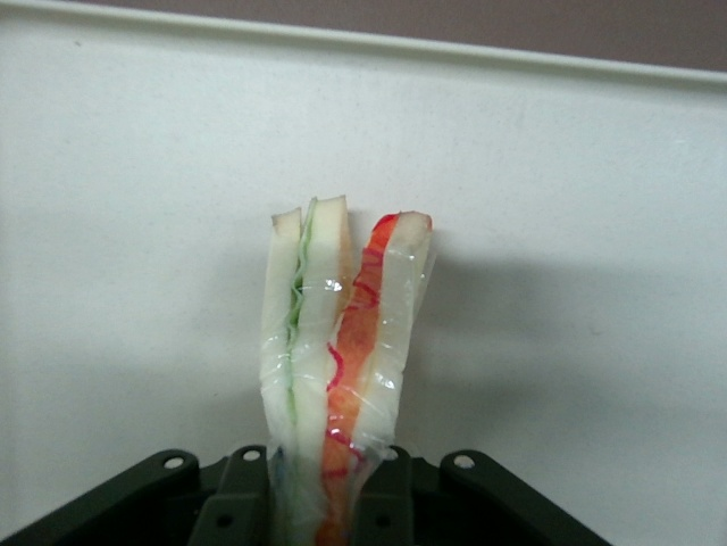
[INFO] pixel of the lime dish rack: Not visible.
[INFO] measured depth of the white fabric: Not in view.
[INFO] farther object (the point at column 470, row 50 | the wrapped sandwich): The point at column 470, row 50.
